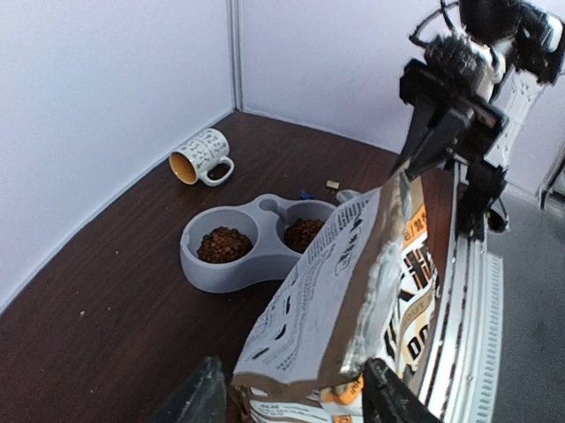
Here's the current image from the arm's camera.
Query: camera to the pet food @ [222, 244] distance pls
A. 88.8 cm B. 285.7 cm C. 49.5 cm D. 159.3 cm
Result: C. 49.5 cm
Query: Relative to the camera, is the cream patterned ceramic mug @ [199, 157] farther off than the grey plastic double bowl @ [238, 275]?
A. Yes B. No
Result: A. Yes
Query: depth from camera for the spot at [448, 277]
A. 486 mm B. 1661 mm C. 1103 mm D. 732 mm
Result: A. 486 mm
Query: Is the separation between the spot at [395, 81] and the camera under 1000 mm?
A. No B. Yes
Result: B. Yes
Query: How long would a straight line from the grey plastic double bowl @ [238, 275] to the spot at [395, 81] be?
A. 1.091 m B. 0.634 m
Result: B. 0.634 m
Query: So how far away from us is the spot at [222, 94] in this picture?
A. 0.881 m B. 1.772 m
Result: A. 0.881 m
